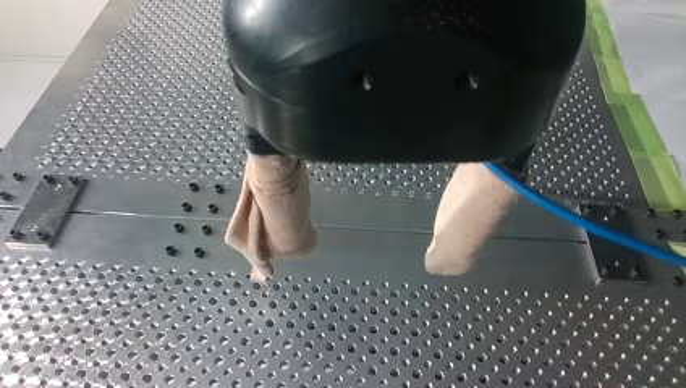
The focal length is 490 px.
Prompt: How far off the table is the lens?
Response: 17.2 inches

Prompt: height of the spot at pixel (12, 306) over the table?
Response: 0.0 inches

